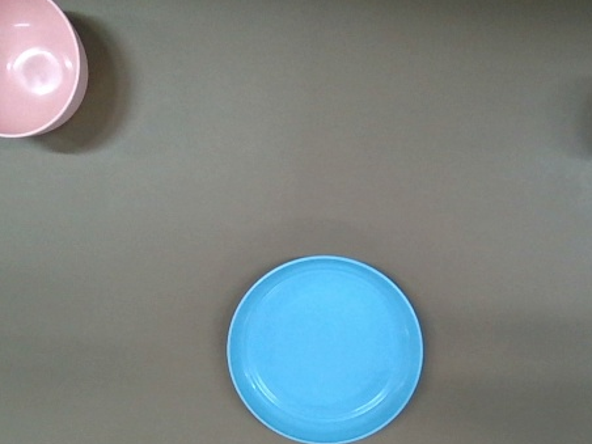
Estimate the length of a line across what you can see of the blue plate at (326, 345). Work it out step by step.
Actual size ≈ 19.8 cm
Edge pixels: (228, 350), (422, 350)
Size in pixels = 422 - 228 = 194 px
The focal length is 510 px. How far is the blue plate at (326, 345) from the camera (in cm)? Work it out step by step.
Depth = focal length × actual size / size in pixels = 510 × 19.8 / 194 = 52.1 cm
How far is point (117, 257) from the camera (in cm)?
52.8
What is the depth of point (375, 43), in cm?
48.8
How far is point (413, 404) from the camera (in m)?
0.541
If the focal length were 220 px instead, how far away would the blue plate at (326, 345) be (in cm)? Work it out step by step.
Depth = focal length × actual size / size in pixels = 220 × 19.8 / 194 = 22.5 cm
